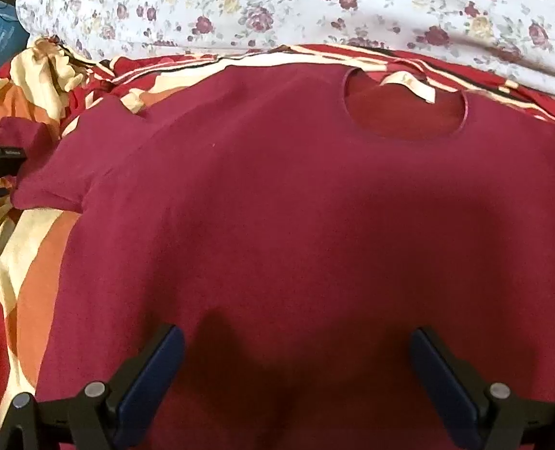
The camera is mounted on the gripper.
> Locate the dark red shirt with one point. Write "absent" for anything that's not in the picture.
(308, 215)
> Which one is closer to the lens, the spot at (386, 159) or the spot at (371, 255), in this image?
spot at (371, 255)
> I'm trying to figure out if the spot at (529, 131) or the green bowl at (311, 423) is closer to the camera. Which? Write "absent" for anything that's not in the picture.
absent
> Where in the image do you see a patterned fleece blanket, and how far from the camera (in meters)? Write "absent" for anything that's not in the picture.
(43, 263), 0.18m
